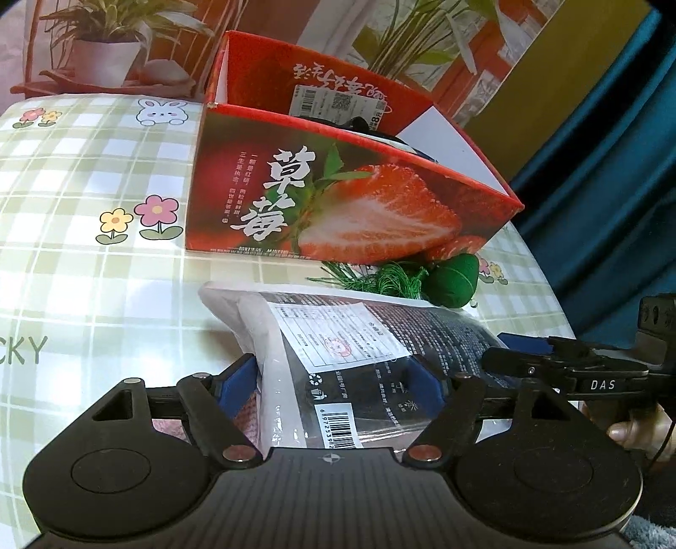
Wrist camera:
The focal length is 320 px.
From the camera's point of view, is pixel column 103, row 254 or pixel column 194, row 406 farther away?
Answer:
Pixel column 103, row 254.
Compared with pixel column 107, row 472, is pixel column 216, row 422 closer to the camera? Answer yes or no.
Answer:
No.
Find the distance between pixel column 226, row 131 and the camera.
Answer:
6.3 inches.
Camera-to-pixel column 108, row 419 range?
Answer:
2.7 inches.
